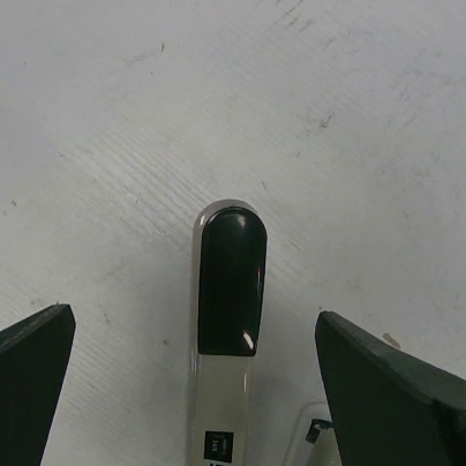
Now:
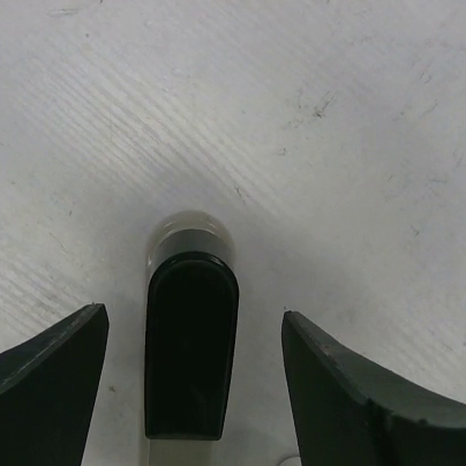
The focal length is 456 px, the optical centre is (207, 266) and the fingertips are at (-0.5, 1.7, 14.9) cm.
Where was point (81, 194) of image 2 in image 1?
[144, 187]
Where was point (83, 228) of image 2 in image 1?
[146, 213]
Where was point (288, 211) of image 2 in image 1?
[303, 200]
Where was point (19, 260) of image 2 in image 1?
[95, 238]
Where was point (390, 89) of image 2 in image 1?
[378, 106]
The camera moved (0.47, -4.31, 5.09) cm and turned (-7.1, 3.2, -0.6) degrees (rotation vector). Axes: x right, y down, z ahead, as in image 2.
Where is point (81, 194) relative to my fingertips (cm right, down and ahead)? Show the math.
Match in image 1: (144, 187)
Lens distortion: small
Corrected for the turn = (144, 187) rotated by (7.1, -3.2, 0.6) degrees = (117, 125)
Disparity in y = 125 - 194 = -69 px
Pixels from centre = 125 - 266 = -141 px
Depth = (focal length * move down - pixels from centre * move ahead) / disparity = (456 * (-4.31) - (-141) * 5.09) / (-69) = (-1965.36 - (-717.69)) / (-69) = -1247.67 / (-69) = 18.1 cm
Right of the camera = (x - centre x) * depth / focal length = (81 - 207) * 18.1 / 456 = -5.0 cm
Down from the camera = (y - centre y) * depth / focal length = (194 - 266) * 18.1 / 456 = -2.9 cm
From the fingertips = (right, down, depth) - fingertips = (-5.0, -2.9, 18.1) - (-0.5, 1.7, 14.9) = (-4.5, -4.6, 3.2) cm
Would closing now pinch that exact spot? no
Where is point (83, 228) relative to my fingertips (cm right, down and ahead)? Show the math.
Match in image 1: (146, 213)
Lens distortion: small
Corrected for the turn = (146, 213) rotated by (7.1, -3.2, 0.6) degrees = (119, 153)
Disparity in y = 153 - 228 = -75 px
Pixels from centre = 153 - 266 = -113 px
Depth = (focal length * move down - pixels from centre * move ahead) / disparity = (456 * (-4.31) - (-113) * 5.09) / (-75) = (-1965.36 - (-575.17)) / (-75) = -1390.19 / (-75) = 18.5 cm
Right of the camera = (x - centre x) * depth / focal length = (83 - 207) * 18.5 / 456 = -5.0 cm
Down from the camera = (y - centre y) * depth / focal length = (228 - 266) * 18.5 / 456 = -1.5 cm
From the fingertips = (right, down, depth) - fingertips = (-5.0, -1.5, 18.5) - (-0.5, 1.7, 14.9) = (-4.5, -3.2, 3.6) cm
Would closing now pinch that exact spot? no
